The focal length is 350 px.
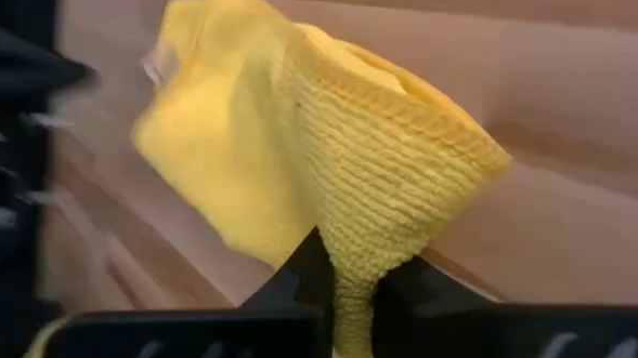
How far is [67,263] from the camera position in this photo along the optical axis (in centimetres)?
43.0

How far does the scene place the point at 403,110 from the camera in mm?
77

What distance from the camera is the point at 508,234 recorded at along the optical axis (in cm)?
12.1

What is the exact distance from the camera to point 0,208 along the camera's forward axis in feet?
1.525

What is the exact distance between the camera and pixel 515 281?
4.73 inches

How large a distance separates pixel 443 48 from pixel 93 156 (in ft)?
1.217

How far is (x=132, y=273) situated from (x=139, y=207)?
6.2cm

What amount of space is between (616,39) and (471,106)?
43 millimetres

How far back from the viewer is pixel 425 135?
77 mm

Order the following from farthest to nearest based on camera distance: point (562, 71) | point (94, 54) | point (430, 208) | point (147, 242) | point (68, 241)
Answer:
point (68, 241) → point (94, 54) → point (147, 242) → point (562, 71) → point (430, 208)

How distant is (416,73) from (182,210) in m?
0.190

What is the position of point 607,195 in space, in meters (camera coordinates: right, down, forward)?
(0.085, 0.005, 0.105)

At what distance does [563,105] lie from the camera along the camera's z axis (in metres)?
0.111

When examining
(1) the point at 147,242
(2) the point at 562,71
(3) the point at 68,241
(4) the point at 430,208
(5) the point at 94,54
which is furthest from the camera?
(3) the point at 68,241

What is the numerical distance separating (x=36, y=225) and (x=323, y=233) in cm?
57.8

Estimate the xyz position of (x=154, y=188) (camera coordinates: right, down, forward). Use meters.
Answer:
(-0.133, 0.008, 0.281)

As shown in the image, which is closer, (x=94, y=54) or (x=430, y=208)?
(x=430, y=208)

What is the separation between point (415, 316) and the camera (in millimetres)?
57

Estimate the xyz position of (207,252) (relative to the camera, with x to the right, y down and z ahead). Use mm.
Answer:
(-75, 49, 235)

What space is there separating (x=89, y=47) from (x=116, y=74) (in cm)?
8.5

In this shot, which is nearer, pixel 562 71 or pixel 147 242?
pixel 562 71

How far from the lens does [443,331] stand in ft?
0.158

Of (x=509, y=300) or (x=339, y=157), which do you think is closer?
(x=339, y=157)
